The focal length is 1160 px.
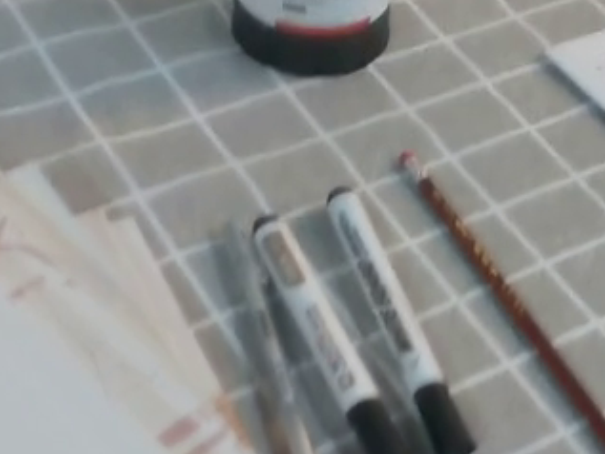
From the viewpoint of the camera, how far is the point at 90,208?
483mm

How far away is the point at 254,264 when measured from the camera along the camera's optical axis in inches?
18.08

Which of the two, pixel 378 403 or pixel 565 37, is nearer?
pixel 378 403

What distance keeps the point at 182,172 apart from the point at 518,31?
0.183 meters

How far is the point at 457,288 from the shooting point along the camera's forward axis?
45.3cm

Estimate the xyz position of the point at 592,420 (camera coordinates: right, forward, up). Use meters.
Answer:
(0.104, 0.406, -0.069)

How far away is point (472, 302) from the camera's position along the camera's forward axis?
1.469 ft

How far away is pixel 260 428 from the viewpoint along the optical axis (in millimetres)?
409

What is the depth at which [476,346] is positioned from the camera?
433mm

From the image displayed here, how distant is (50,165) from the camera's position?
1.649ft

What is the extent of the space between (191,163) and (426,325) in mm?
129

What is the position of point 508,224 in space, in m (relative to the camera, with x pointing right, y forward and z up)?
(0.085, 0.477, 0.002)

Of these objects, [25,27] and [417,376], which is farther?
[25,27]

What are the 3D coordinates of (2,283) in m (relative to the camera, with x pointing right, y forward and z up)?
(-0.111, 0.448, -0.022)

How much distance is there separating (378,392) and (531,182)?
0.426ft

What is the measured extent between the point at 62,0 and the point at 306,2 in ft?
0.445

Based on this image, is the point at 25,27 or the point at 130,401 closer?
the point at 130,401

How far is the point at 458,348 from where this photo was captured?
432mm

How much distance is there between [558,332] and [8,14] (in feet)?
1.006

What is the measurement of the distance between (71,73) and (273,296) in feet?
0.535

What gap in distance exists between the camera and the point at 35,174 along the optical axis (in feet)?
1.613
